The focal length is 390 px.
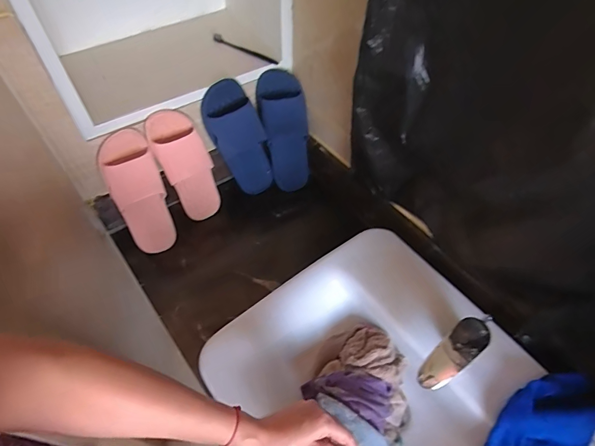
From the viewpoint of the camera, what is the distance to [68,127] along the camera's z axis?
0.671 meters

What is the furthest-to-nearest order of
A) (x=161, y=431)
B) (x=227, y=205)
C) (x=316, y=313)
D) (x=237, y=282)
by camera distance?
(x=227, y=205) > (x=237, y=282) > (x=316, y=313) > (x=161, y=431)

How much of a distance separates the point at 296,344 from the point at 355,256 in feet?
0.636

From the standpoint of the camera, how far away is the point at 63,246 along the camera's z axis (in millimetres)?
843

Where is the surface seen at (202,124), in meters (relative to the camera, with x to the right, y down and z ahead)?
(-0.196, -0.203, 0.810)

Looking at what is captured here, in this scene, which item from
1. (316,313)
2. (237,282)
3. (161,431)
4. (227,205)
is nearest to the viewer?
(161,431)

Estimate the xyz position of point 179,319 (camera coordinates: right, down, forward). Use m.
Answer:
(-0.228, 0.188, 0.762)

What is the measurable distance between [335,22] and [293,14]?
0.090m

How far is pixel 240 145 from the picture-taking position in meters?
0.840

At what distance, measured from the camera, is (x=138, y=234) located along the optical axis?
793 millimetres

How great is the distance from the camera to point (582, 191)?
409 millimetres

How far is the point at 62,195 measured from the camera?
76.5 centimetres

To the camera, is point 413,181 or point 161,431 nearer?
point 161,431

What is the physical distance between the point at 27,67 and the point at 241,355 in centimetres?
55.0

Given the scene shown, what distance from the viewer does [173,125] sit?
30.65 inches

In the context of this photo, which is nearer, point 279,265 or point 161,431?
point 161,431

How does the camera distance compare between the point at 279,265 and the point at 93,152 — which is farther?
the point at 279,265

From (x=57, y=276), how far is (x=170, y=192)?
0.315 m

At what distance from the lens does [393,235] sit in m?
0.757

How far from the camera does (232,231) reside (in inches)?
38.95

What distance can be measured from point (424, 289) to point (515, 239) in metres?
0.204

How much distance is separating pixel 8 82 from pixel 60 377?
48.4cm

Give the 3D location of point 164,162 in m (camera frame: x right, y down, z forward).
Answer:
(-0.260, -0.119, 0.770)
